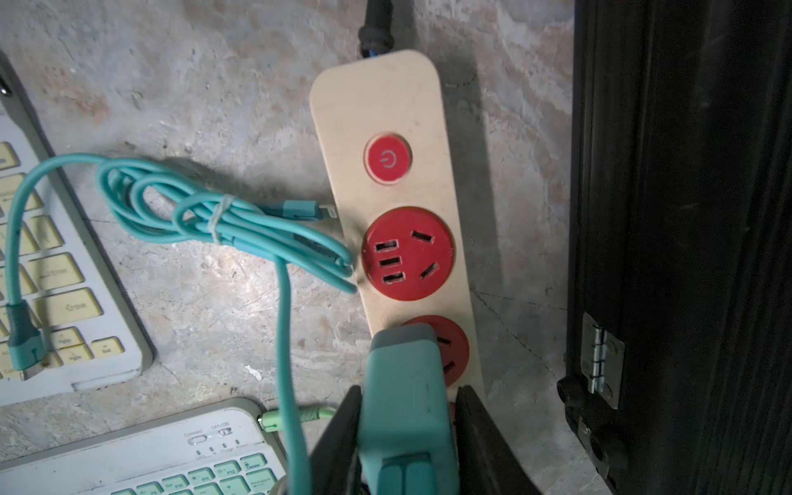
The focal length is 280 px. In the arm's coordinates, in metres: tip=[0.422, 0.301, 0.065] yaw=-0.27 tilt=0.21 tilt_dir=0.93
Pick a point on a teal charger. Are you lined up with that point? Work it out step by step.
Teal charger: pixel (405, 437)
Going straight down, the gripper lands at: (404, 403)
Error right in the image ≈ -0.001 m
Error up in the image ≈ 0.007 m, after correcting for the viewing angle (in raw pixels, the point is below the landing spot)
Image right, in the arm's axes = (cos(yaw), sin(yaw)) = (cos(-0.27), sin(-0.27)) = (0.964, -0.267)
Image up, in the arm's axes = (-sin(yaw), cos(yaw)) = (0.267, 0.964)
Move = error right × image right + error up × image up = -0.001 × (0.964, -0.267) + 0.007 × (0.267, 0.964) = (0.001, 0.007) m
Target = tip + move = (0.422, 0.301) + (0.001, 0.007) = (0.423, 0.308) m
Distance to move = √(0.001² + 0.007²) = 0.007 m
Lined up (within 0.02 m)? 0.007 < 0.02, so yes
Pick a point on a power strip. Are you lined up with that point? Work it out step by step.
Power strip: pixel (375, 98)
Going straight down, the gripper lands at: (404, 403)
Error right in the image ≈ -0.009 m
Error up in the image ≈ 0.095 m
Image right, in the arm's axes = (cos(yaw), sin(yaw)) = (cos(-0.27), sin(-0.27)) = (0.964, -0.267)
Image up, in the arm's axes = (-sin(yaw), cos(yaw)) = (0.267, 0.964)
Move = error right × image right + error up × image up = -0.009 × (0.964, -0.267) + 0.095 × (0.267, 0.964) = (0.017, 0.094) m
Target = tip + move = (0.422, 0.301) + (0.017, 0.094) = (0.439, 0.395) m
Distance to move = √(0.017² + 0.094²) = 0.096 m
Lined up (within 0.02 m)? 0.096 ≥ 0.02, so no
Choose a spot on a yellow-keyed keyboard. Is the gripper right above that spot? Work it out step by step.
Yellow-keyed keyboard: pixel (97, 349)
Going straight down, the gripper lands at: (404, 403)
Error right in the image ≈ -0.155 m
Error up in the image ≈ -0.013 m, after correcting for the viewing angle (in raw pixels, the point is above the landing spot)
Image right, in the arm's axes = (cos(yaw), sin(yaw)) = (cos(-0.27), sin(-0.27)) = (0.964, -0.267)
Image up, in the arm's axes = (-sin(yaw), cos(yaw)) = (0.267, 0.964)
Move = error right × image right + error up × image up = -0.155 × (0.964, -0.267) + (-0.013) × (0.267, 0.964) = (-0.153, 0.029) m
Target = tip + move = (0.422, 0.301) + (-0.153, 0.029) = (0.269, 0.330) m
Distance to move = √((-0.153)² + 0.029²) = 0.156 m
Lined up (within 0.02 m)? 0.156 ≥ 0.02, so no
